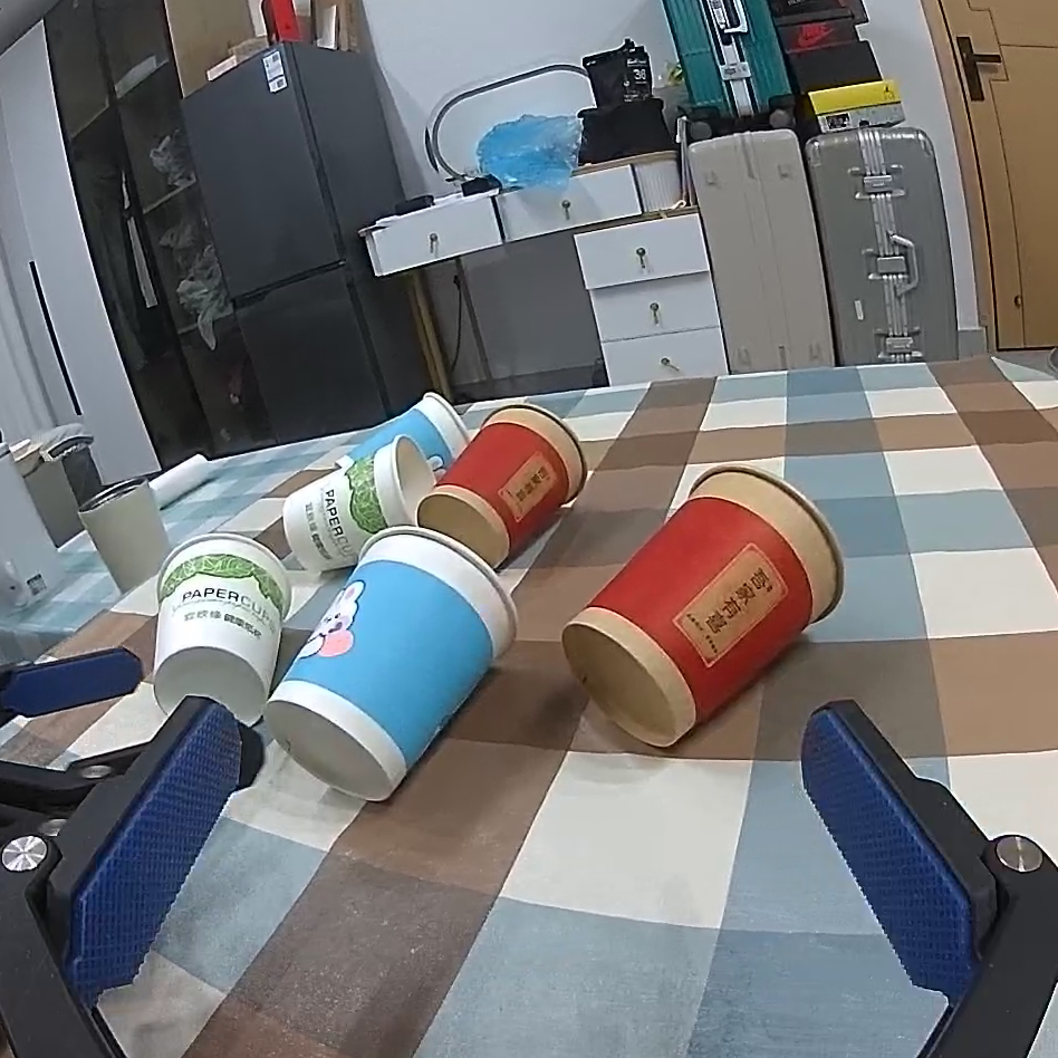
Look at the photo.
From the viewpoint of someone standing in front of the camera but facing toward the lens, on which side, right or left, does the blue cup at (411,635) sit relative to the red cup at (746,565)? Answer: right
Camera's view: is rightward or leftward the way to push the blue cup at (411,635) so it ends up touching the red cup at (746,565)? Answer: rightward
